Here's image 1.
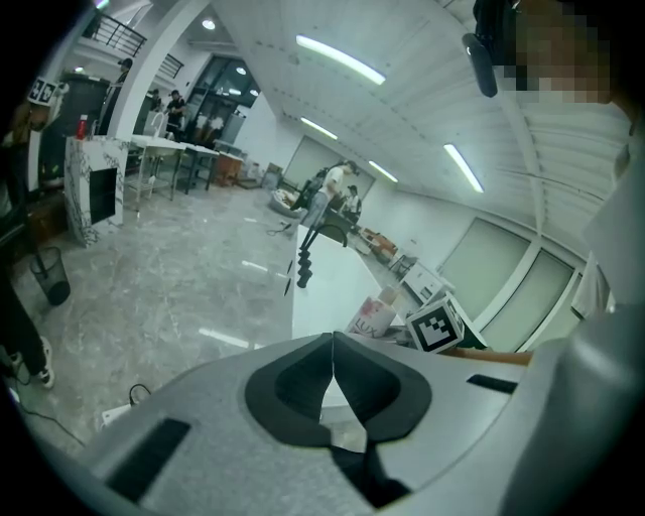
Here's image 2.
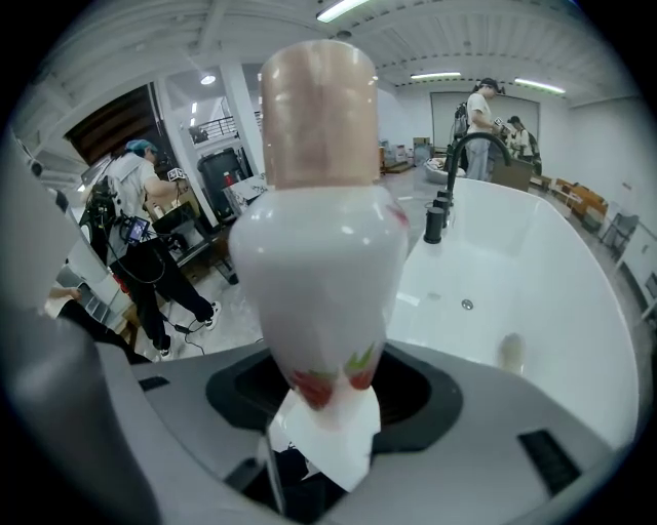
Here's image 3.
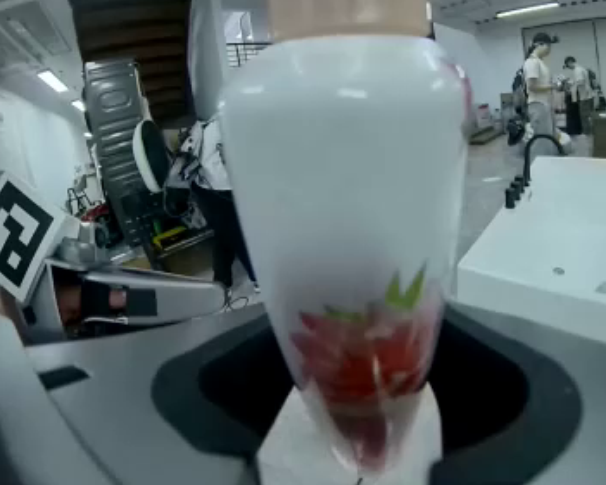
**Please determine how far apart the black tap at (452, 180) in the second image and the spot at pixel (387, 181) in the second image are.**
Approx. 10.3 ft

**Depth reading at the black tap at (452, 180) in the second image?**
Approx. 1.5 ft

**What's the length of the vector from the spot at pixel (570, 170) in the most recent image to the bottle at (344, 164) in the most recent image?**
Approx. 6.4 ft

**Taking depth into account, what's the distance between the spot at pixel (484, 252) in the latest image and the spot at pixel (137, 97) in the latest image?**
Approx. 9.2 ft

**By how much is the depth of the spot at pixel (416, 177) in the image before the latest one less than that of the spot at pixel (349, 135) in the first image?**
2.4 ft

